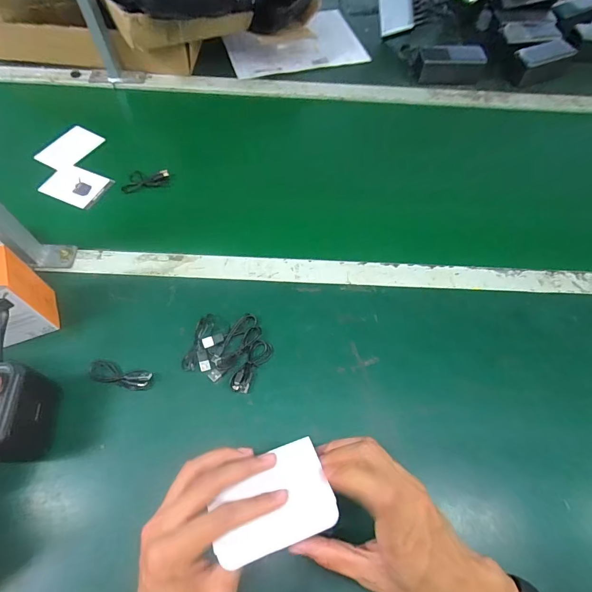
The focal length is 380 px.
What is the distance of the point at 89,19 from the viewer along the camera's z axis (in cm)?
65.9

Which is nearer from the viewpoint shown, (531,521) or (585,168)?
(531,521)

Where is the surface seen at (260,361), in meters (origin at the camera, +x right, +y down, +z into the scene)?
(-0.045, 0.084, 0.483)

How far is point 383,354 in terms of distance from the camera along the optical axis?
0.499 metres

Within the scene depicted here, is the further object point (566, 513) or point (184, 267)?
point (184, 267)

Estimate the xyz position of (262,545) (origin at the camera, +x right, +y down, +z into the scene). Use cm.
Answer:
(-2.5, 18.7, 28.4)

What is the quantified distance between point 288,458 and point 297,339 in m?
0.194

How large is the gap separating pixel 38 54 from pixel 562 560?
1.166m

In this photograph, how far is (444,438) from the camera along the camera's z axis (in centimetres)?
45.4

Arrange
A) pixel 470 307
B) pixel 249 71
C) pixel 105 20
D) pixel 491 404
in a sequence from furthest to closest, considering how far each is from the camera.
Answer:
pixel 249 71
pixel 105 20
pixel 470 307
pixel 491 404

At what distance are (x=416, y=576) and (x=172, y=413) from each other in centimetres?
30.6

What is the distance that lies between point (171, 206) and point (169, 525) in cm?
73.7

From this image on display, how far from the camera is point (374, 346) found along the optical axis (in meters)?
0.504

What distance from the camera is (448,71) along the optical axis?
0.786m

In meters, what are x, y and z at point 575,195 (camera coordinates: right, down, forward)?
(0.979, -0.354, 1.323)

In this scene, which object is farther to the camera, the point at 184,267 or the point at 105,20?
the point at 105,20

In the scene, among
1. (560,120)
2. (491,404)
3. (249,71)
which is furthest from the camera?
(560,120)

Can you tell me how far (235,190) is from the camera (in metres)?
0.884

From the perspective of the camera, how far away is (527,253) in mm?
1548

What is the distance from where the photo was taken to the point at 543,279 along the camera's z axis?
569 mm

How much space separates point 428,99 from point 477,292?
0.466m

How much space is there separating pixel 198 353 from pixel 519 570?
16.50 inches

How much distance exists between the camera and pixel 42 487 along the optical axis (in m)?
0.407
